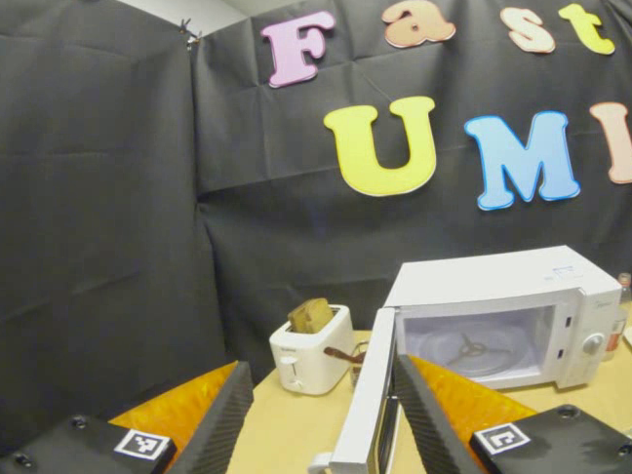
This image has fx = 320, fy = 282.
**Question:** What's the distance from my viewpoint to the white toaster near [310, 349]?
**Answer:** The camera is 632 mm from the white toaster near [310, 349].

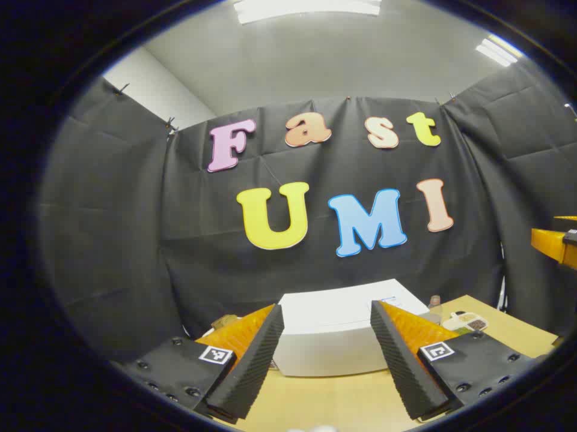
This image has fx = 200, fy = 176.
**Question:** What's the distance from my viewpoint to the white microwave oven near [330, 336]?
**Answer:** The camera is 389 mm from the white microwave oven near [330, 336].

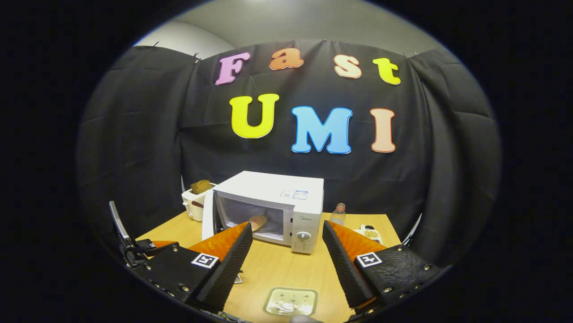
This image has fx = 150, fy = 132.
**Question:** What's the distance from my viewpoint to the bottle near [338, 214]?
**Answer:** The camera is 476 mm from the bottle near [338, 214].

